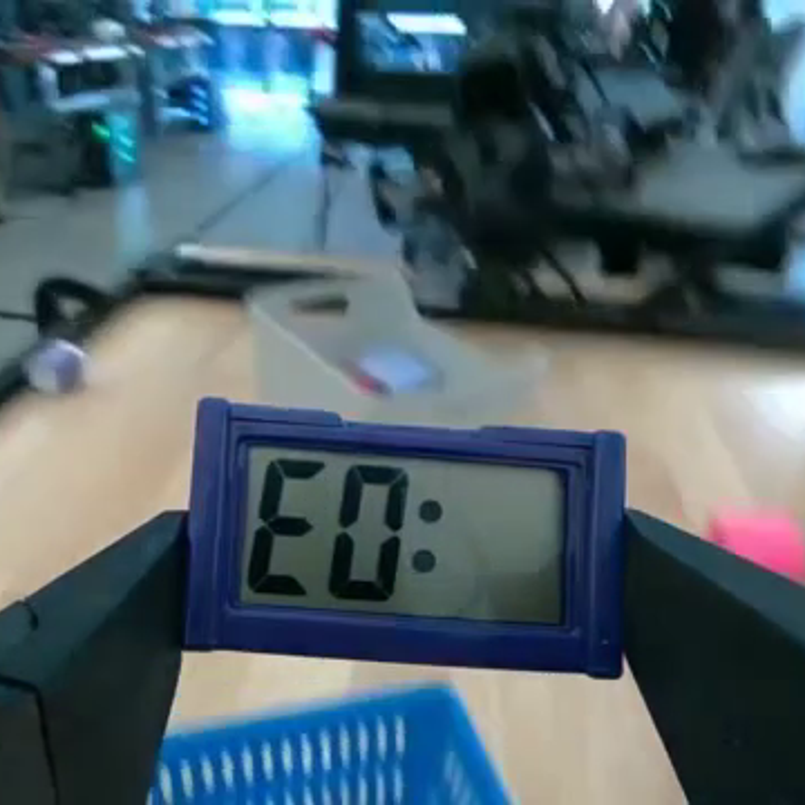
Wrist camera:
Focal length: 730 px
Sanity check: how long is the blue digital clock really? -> about 5.9 centimetres
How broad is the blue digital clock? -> about 3.2 centimetres
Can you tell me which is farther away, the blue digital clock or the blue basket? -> the blue basket
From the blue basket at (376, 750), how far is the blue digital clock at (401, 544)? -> about 20.1 centimetres
